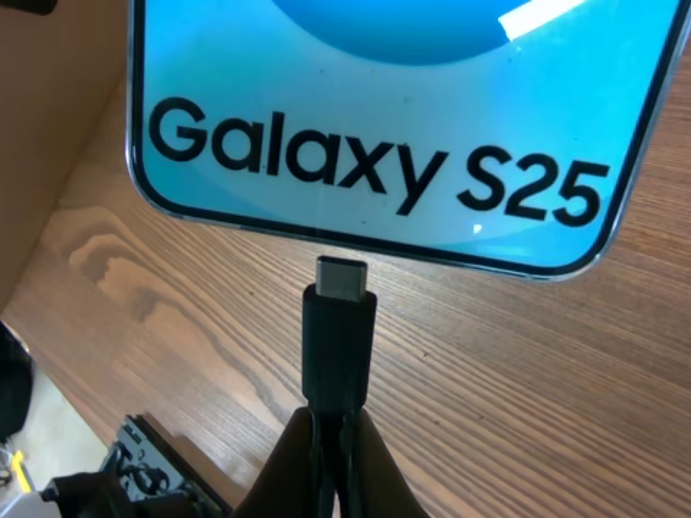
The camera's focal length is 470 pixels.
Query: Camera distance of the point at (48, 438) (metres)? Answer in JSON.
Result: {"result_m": 1.785}
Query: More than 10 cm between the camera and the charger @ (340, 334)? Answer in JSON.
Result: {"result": false}
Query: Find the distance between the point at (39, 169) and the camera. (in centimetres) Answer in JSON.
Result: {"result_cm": 70.4}
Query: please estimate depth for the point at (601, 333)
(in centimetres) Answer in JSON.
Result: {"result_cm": 33.2}
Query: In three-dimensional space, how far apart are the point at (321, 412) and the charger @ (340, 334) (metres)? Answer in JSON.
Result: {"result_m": 0.016}
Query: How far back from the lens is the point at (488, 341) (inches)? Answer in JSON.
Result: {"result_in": 14.4}
